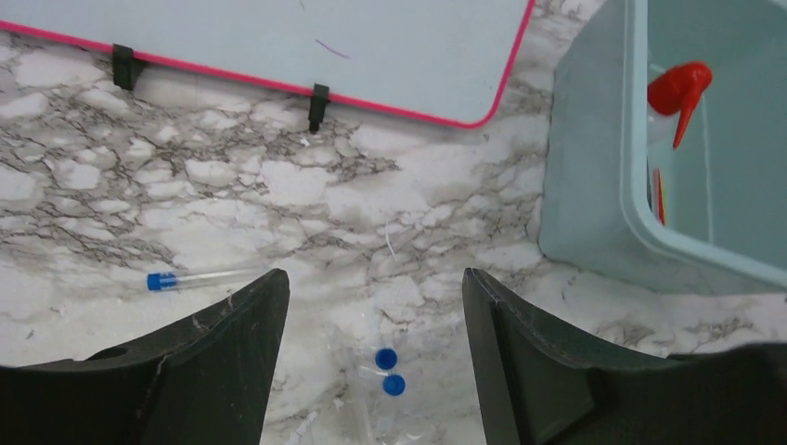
### Which direction, left or right, would a camera pan that heads toward the teal bin at (714, 254)?
Options: left | right
right

### Suppose the teal bin at (714, 254) gets nudged to the left in the picture; would it end up more centred?
Options: no | yes
yes

